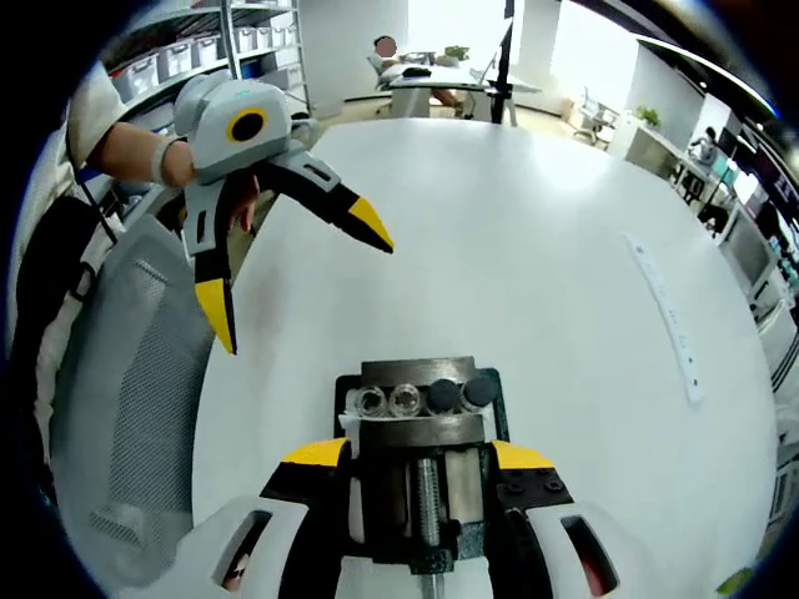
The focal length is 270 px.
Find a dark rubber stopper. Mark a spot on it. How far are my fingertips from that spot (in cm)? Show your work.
Where the fingertips would meet: at (419, 439), depth ≈ 12.5 cm
Dark rubber stopper: at (442, 396), depth ≈ 14.9 cm
Ahead = object depth − fingertip depth = 14.9 − 12.5 = 2.4 cm
Right of the fingertips ≈ 1.4 cm
Down from the fingertips ≈ -1.6 cm
Distance = √(ahead² + right² + down²) = √(2.4² + 1.4² + (-1.6)²) = 3.2 cm
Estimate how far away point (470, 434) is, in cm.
15.1
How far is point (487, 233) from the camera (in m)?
0.31
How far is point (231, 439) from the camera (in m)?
0.19
